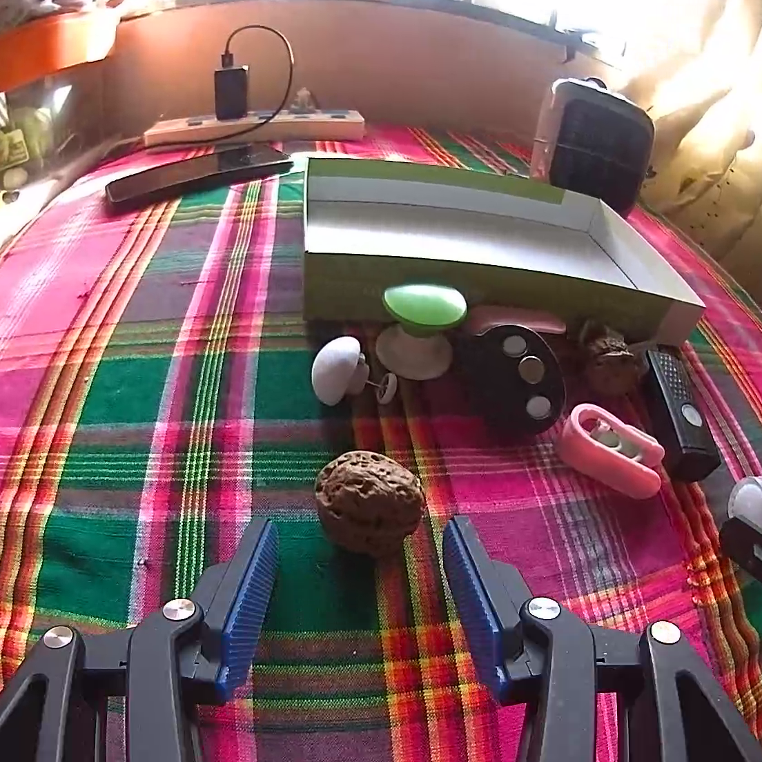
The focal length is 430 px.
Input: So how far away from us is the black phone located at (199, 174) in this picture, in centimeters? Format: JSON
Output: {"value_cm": 28.6}
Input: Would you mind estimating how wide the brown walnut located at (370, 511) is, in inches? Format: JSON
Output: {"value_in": 1.2}
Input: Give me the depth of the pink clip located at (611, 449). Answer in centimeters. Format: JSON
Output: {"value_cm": 13.8}
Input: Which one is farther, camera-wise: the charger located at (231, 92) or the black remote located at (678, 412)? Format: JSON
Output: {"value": "charger"}
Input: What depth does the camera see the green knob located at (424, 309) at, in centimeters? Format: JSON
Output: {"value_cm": 15.6}
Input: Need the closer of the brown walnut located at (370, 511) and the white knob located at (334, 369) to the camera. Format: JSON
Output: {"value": "brown walnut"}
